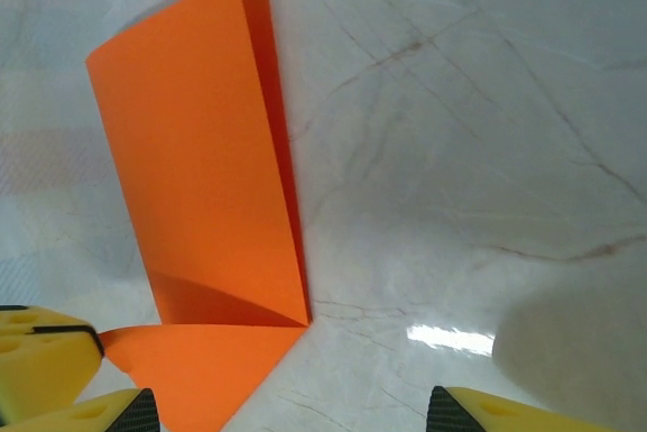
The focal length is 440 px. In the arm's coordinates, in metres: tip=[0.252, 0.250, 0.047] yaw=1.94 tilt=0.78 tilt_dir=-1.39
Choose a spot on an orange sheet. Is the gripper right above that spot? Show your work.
Orange sheet: at (186, 82)
Going straight down, the gripper lands at: (391, 340)
Error right in the picture ~ -0.078 m
Error up in the picture ~ 0.068 m
Picture right, in the arm's axes = (cos(yaw), sin(yaw)) = (cos(1.94), sin(1.94)) = (-0.361, 0.933)
Picture up, in the arm's axes = (-sin(yaw), cos(yaw)) = (-0.933, -0.361)
Move = error right * picture right + error up * picture up = -0.078 * (-0.361, 0.933) + 0.068 * (-0.933, -0.361) = (-0.035, -0.097) m
Target = tip + move = (0.252, 0.250) + (-0.035, -0.097) = (0.217, 0.153) m
Length of the move = sqrt((-0.035)**2 + (-0.097)**2) = 0.103 m
Lined up (within 0.02 m)? 0.103 >= 0.02, so no
